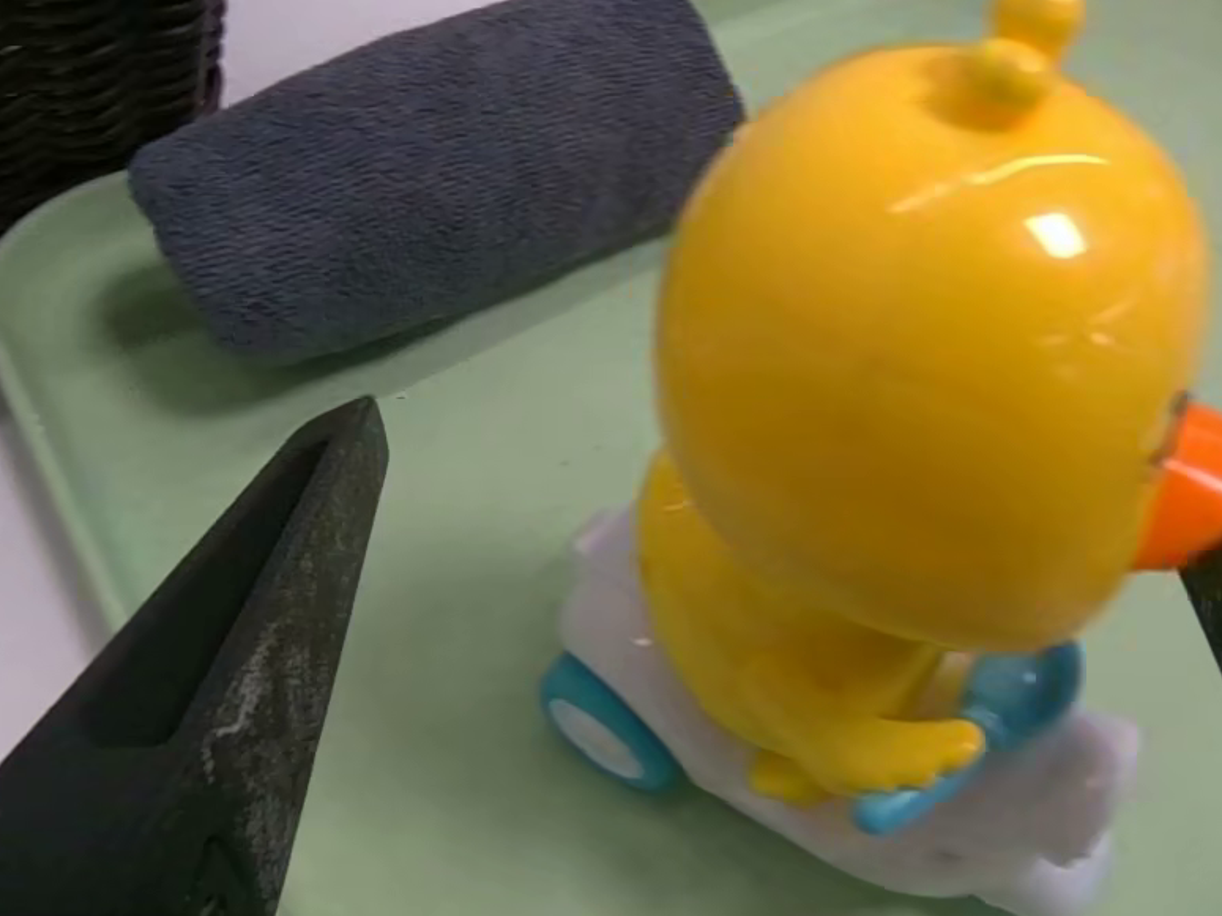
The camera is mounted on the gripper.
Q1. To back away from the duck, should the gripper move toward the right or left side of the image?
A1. Left

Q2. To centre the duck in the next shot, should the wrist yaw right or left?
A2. Right

